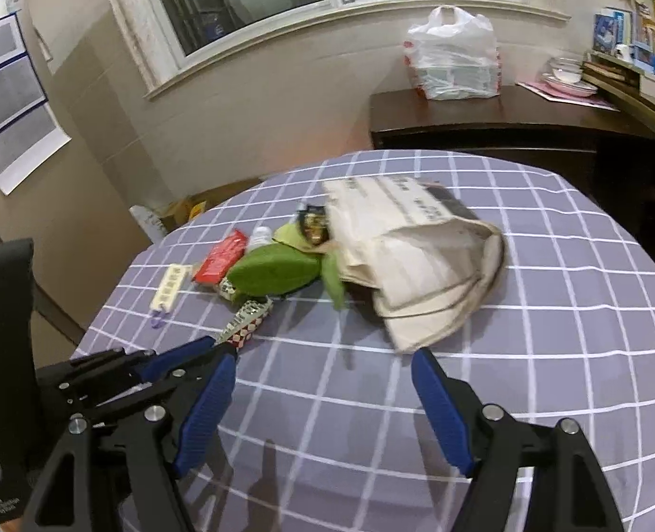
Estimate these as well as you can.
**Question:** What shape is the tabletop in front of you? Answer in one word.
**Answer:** Round

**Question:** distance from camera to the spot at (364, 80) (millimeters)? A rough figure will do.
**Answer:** 842 mm

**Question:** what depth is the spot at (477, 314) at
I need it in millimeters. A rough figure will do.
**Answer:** 160 mm

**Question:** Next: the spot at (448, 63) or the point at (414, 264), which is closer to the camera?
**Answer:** The point at (414, 264)

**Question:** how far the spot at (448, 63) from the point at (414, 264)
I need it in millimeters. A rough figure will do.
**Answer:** 726 mm

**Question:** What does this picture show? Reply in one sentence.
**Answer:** Two black gripper arms with blue pads reach over a table with a checked cover, where a cream-coloured bag and a cluster of small items are lying.

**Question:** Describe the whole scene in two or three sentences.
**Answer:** A table with a grey-purple checked cover holds a crumpled cream bag, a green leaf-like object, a red packet and several other small items. Two black grippers with blue pads come in from the bottom of the view. Behind the table are a tiled wall with a window and a dark wooden surface with a white plastic bag and some dishes on it.

